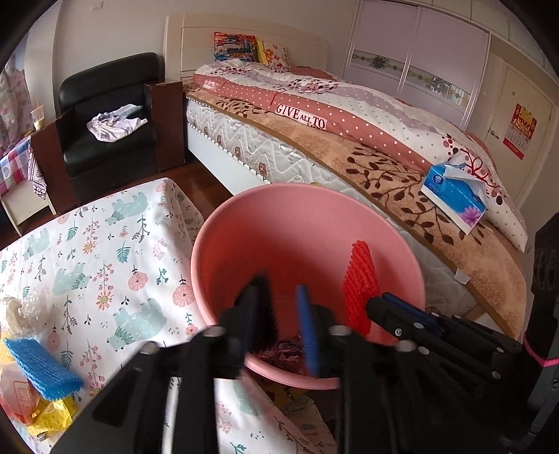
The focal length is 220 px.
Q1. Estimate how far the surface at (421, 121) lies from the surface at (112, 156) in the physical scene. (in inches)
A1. approximately 51.4 in

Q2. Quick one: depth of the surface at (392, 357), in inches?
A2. approximately 2.6 in

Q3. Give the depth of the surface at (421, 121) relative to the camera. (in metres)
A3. approximately 0.432 m

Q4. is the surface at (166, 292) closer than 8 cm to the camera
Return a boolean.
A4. false

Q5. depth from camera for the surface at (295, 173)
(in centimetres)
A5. approximately 56.5 cm

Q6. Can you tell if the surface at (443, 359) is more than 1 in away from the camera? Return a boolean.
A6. true

